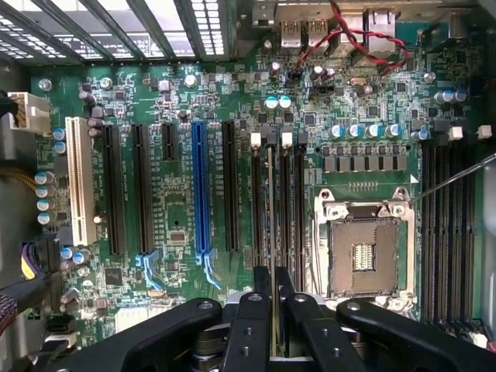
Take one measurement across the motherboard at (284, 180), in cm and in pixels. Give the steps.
True size ~ 27.9 cm
Endpoints: (40, 198), (435, 170)
Apparent size = sqrt((435 - 40)**2 + (198 - 170)**2) = 396 px
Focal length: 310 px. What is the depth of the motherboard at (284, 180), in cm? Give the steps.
Distance = focal length * true size / apparent size = 310 * 27.9 / 396 = 21.8 cm
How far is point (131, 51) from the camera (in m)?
0.194
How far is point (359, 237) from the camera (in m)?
0.222
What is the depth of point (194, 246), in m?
0.221
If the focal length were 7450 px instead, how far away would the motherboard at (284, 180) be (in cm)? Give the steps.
Distance = focal length * true size / apparent size = 7450 * 27.9 / 396 = 524.9 cm
